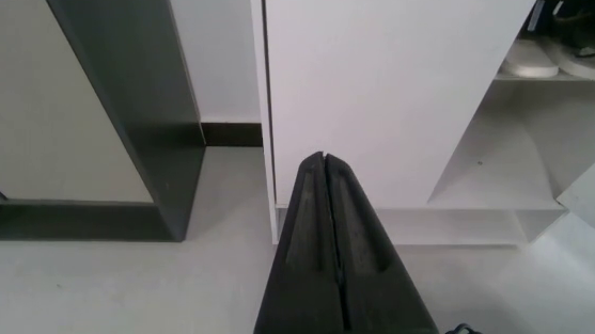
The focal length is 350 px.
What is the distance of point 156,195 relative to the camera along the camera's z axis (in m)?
0.515

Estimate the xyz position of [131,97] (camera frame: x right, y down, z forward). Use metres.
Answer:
(-0.206, -0.086, 0.436)

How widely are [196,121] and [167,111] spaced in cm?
15.6

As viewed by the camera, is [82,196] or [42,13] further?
[82,196]

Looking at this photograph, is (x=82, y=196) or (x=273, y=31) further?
(x=82, y=196)

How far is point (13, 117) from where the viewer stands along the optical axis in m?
0.396

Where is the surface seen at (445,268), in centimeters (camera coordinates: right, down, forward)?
(26.3, 18.0, 61.1)

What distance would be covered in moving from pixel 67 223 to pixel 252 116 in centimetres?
40.1

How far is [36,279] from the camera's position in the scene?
0.584 metres

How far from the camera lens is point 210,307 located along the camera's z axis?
55.9 centimetres

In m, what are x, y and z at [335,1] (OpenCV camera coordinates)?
(0.032, -0.139, 0.298)

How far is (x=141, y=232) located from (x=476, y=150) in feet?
1.997

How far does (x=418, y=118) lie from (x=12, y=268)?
2.306 ft

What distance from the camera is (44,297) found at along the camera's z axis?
0.565 metres

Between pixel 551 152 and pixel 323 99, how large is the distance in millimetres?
422

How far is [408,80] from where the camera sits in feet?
1.181

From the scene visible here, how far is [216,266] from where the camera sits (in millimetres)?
606

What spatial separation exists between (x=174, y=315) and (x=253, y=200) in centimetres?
25.2

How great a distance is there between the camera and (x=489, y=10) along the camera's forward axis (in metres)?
0.306

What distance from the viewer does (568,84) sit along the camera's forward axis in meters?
0.533
